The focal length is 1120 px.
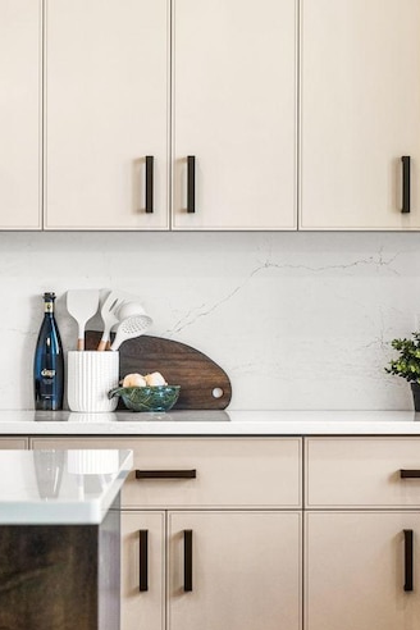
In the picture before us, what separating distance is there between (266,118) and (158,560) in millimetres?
1223

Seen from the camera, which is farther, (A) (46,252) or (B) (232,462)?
(A) (46,252)

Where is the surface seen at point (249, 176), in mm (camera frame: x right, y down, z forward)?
(108, -384, 3098)

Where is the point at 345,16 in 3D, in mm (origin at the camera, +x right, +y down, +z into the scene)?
(373, -825, 3088)

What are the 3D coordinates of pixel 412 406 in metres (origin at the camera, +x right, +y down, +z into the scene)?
(0.62, 0.28, 3.41)

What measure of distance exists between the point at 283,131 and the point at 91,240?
0.71 metres

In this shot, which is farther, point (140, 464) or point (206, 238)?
point (206, 238)

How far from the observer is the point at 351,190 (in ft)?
10.2

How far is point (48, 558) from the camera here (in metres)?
1.59

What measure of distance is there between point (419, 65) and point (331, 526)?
1.28m

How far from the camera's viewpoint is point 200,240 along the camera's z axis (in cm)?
342

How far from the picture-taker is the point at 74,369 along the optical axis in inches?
127

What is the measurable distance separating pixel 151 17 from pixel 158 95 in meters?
0.22

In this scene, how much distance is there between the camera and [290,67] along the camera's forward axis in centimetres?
309

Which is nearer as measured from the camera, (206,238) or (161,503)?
(161,503)

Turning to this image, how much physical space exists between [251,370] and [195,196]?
0.62m

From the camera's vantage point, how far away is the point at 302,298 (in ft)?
11.2

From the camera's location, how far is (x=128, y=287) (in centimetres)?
343

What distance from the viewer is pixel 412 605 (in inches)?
113

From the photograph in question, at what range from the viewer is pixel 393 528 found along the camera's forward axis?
9.42 ft

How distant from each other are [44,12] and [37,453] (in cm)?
155
